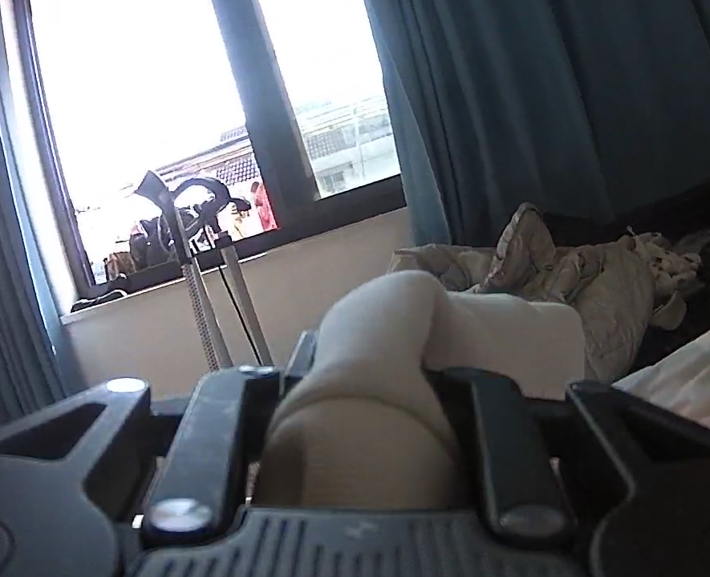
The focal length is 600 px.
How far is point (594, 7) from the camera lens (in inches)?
62.63

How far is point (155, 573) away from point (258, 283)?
5.856ft

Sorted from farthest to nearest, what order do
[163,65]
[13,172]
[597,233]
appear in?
[163,65]
[13,172]
[597,233]

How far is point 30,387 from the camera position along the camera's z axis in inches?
69.18

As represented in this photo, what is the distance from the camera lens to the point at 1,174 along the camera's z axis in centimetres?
168.1

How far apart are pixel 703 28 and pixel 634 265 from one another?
1.013 meters

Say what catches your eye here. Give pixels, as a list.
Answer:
- dark window (177, 87)

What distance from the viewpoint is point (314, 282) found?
1797mm

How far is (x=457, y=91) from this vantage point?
5.332 feet

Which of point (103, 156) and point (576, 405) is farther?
point (103, 156)

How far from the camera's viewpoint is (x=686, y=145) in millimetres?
1654

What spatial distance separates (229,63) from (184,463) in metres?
1.956

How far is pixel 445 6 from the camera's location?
1.588 m

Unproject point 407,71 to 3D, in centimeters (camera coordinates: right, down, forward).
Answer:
(14.7, -60.5, 160.1)

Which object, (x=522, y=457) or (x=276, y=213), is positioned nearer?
(x=522, y=457)

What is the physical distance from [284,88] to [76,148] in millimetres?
803

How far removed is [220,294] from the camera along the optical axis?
1718 mm

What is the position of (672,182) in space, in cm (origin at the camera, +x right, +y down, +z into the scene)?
(99.7, -30.3, 166.9)
